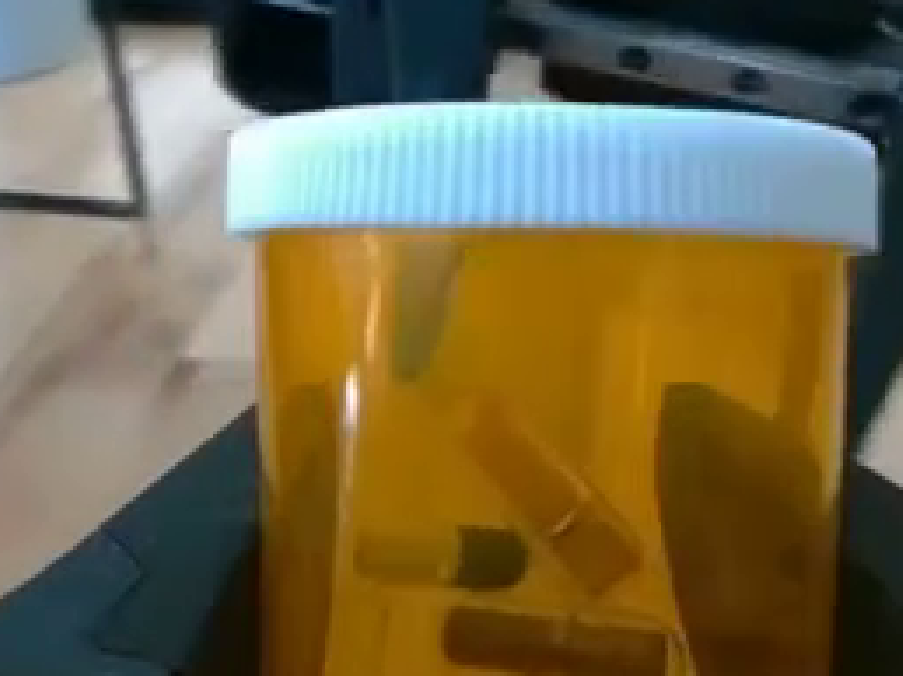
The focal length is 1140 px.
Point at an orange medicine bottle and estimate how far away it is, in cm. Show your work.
Position in the image: (540, 527)
Opposite edges: (264, 479), (841, 479)
Size in pixels = 841 - 264 = 577 px
Real size ≈ 3.8 cm
Depth = focal length * real size / size in pixels = 1140 * 3.8 / 577 = 7.5 cm
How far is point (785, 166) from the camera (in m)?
0.07
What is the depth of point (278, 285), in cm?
7.8
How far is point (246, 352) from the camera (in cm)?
35.9
